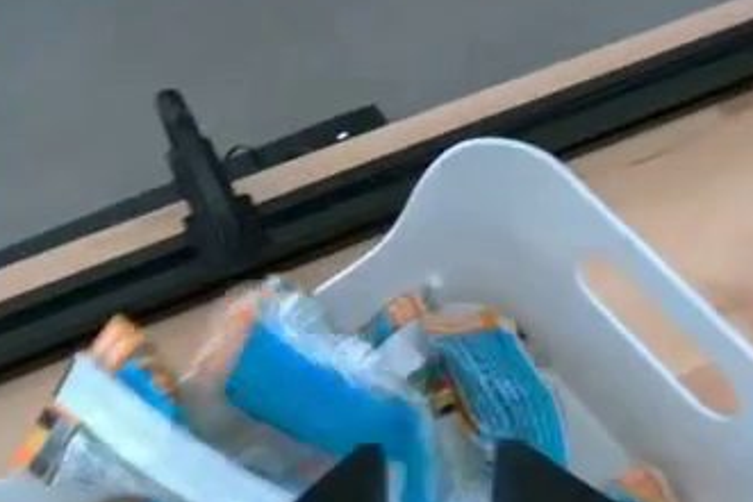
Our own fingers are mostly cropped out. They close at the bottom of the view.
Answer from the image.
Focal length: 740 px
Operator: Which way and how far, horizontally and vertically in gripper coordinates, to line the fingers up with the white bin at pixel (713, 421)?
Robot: The gripper should go 0.080 m right and 0.030 m down.
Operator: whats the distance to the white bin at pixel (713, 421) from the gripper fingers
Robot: I'd put it at 0.118 m.
